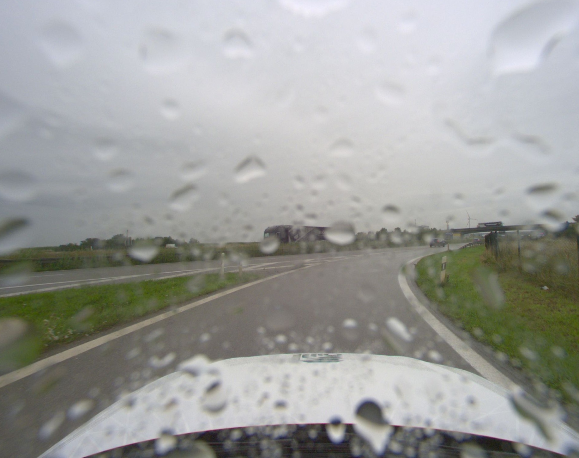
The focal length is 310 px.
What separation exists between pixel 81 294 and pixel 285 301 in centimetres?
591

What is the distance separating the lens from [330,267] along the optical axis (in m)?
16.6

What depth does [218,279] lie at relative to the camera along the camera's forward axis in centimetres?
1150

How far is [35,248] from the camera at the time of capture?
20338 millimetres

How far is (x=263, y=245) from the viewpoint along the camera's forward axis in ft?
106

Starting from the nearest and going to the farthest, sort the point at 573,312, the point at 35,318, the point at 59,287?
the point at 573,312 → the point at 35,318 → the point at 59,287

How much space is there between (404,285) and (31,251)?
2229 centimetres

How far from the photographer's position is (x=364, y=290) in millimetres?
8905

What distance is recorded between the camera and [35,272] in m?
18.1

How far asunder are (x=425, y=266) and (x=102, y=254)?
20.4 metres

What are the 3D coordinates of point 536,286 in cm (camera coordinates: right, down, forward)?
(706, 161, 816)

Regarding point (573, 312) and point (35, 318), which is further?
point (35, 318)

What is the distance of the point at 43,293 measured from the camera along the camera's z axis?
8.63 meters

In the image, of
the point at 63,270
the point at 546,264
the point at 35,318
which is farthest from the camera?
the point at 63,270

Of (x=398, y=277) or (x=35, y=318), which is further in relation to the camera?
(x=398, y=277)

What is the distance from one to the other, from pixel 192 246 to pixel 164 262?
147 inches

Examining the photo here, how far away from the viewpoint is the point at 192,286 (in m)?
9.43

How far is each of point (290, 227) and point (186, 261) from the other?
24155 mm

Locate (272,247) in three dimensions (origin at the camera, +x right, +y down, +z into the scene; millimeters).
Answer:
(-1717, 1992, 32729)

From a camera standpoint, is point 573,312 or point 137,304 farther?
point 137,304

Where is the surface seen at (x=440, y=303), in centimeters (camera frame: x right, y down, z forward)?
(360, 173, 697)

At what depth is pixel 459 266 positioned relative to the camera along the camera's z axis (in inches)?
613

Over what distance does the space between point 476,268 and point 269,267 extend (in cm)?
1047
